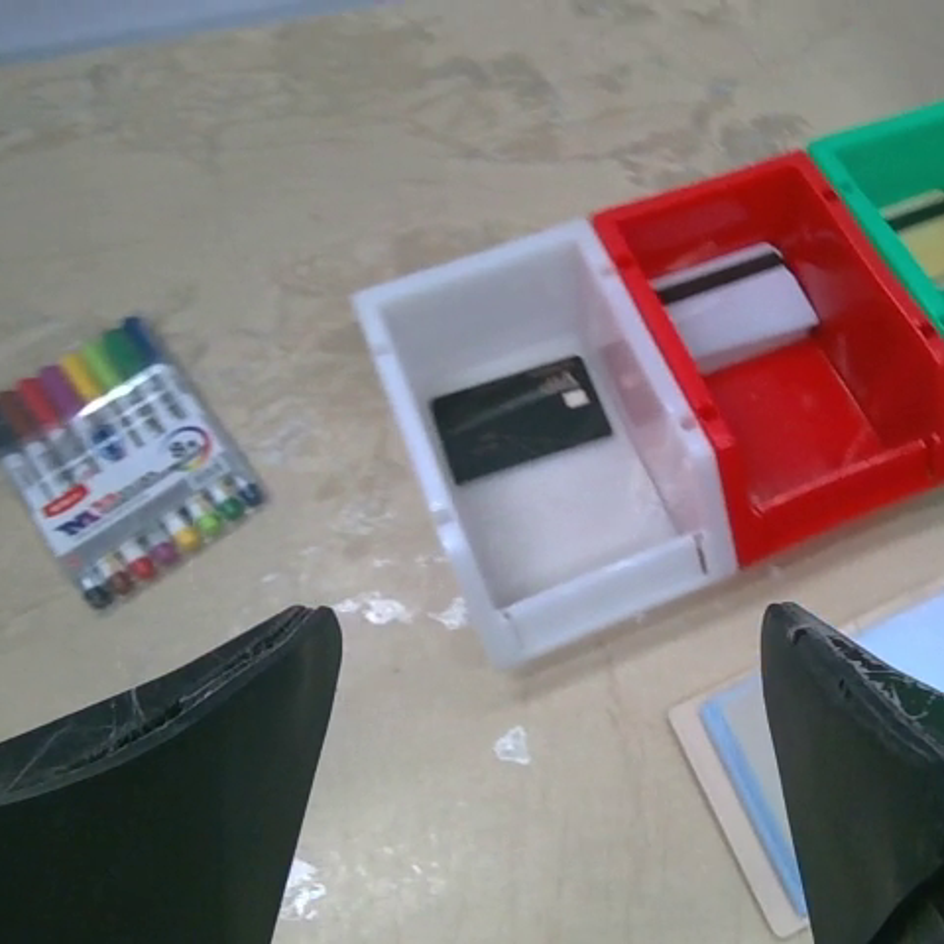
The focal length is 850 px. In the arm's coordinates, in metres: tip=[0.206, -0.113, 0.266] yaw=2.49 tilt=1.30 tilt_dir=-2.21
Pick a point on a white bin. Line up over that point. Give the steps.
White bin: pixel (581, 535)
Where the gripper would land: (579, 796)
Error right in the picture ≈ -0.001 m
Error up in the picture ≈ 0.123 m
Picture right, in the arm's axes = (cos(yaw), sin(yaw)) = (cos(2.49), sin(2.49)) = (-0.795, 0.606)
Picture up, in the arm's axes = (-sin(yaw), cos(yaw)) = (-0.606, -0.795)
Move = error right × picture right + error up × picture up = -0.001 × (-0.795, 0.606) + 0.123 × (-0.606, -0.795) = (-0.074, -0.098) m
New position = tip + move = (0.206, -0.113) + (-0.074, -0.098) = (0.132, -0.211) m
Length of the move = √((-0.074)² + (-0.098)²) = 0.123 m
Lined up before moving (within 0.02 m)? 0.123 ≥ 0.02, so no
